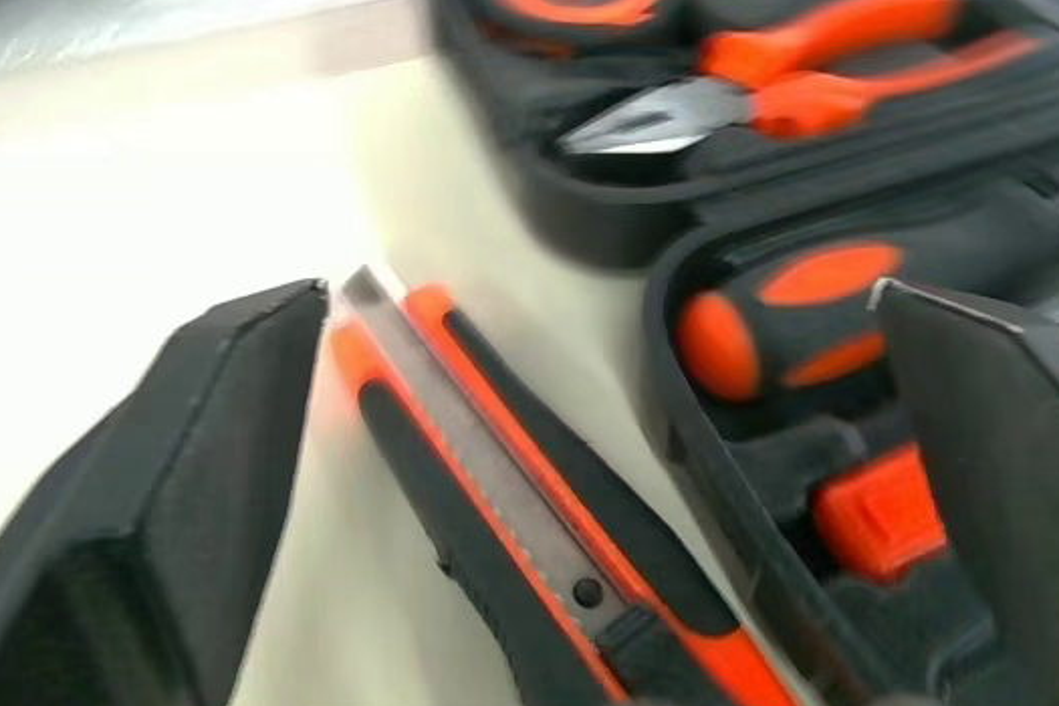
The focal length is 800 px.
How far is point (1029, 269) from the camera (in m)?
0.17
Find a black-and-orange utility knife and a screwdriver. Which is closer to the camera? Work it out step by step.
Black-and-orange utility knife: at (604, 616), depth: about 12.6 cm
Screwdriver: at (791, 323), depth: about 15.2 cm
Compare the depths: 12.6 < 15.2
Answer: black-and-orange utility knife
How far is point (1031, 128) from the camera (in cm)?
20.0
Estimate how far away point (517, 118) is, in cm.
19.5
